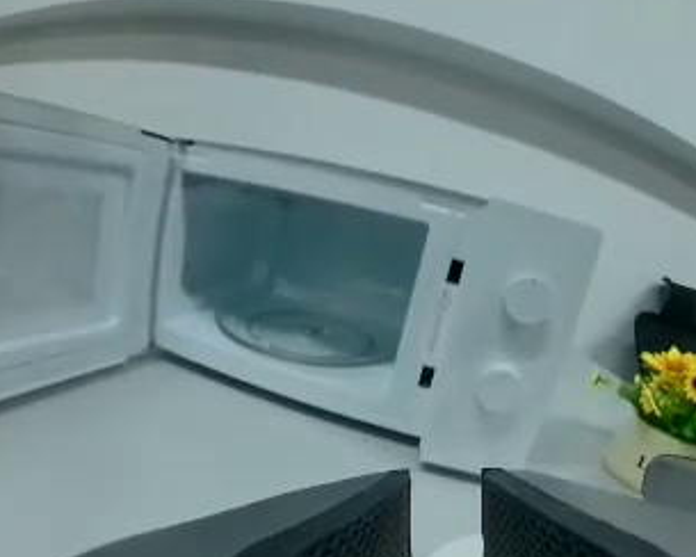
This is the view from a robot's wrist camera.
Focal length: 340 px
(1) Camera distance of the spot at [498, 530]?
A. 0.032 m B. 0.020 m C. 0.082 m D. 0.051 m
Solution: C
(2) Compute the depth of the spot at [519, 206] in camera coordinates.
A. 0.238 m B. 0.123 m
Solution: A
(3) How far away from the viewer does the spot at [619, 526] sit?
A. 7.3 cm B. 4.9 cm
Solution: B
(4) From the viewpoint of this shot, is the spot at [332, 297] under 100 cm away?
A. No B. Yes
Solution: B
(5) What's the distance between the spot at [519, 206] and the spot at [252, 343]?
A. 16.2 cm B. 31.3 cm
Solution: B
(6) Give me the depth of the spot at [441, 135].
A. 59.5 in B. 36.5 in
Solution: B
